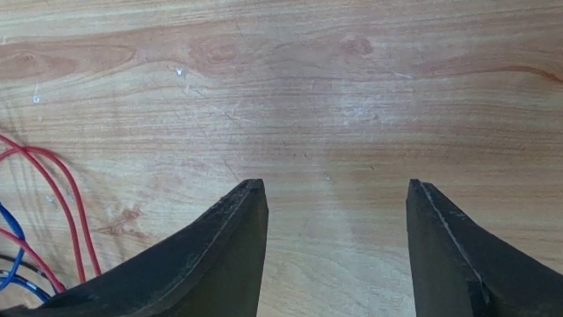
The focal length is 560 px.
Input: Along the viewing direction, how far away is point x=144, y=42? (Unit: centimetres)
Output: 19.7 cm, roughly.
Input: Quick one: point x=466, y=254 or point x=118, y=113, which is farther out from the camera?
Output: point x=118, y=113
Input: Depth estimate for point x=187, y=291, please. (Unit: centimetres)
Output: Point x=187, y=291 sits about 8.1 cm away.
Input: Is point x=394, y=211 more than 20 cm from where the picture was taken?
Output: No
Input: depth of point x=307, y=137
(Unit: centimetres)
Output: Somewhere near 17.5 cm.
